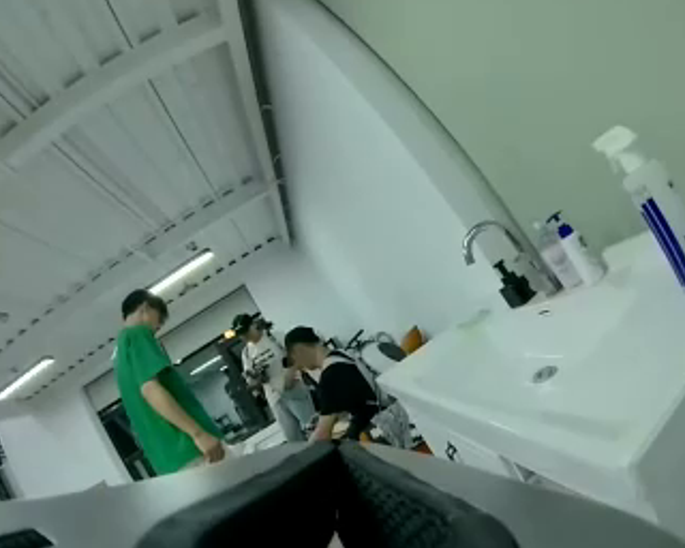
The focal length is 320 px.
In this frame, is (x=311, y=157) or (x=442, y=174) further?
(x=311, y=157)

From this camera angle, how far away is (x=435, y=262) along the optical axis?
53.76 inches

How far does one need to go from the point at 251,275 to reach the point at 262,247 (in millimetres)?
440

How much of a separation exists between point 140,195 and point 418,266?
2336mm

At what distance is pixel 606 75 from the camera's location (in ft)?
1.74

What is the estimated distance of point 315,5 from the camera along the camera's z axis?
1.25 m

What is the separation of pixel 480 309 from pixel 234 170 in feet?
8.49

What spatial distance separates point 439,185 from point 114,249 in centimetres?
308.3

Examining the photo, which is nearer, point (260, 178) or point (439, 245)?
point (439, 245)

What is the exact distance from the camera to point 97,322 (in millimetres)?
3655

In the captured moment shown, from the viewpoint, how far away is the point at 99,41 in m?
1.22

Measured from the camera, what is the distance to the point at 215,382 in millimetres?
4401

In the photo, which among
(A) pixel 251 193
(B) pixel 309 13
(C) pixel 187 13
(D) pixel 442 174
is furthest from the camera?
(A) pixel 251 193

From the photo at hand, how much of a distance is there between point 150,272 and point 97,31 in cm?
259.4

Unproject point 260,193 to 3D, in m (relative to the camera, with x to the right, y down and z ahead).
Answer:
(-0.836, -0.817, 3.190)

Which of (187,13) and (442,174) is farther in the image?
(187,13)

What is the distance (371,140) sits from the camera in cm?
126.8

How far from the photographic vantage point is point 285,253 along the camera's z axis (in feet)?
15.29

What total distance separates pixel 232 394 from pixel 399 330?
9.764ft

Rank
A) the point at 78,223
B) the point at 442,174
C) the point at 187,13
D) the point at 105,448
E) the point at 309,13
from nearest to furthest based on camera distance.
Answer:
the point at 442,174 → the point at 309,13 → the point at 187,13 → the point at 78,223 → the point at 105,448

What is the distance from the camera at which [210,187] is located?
294.9 centimetres

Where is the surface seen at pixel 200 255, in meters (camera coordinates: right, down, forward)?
(-1.496, -0.194, 3.246)

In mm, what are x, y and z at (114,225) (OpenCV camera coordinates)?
(-2015, -433, 2516)
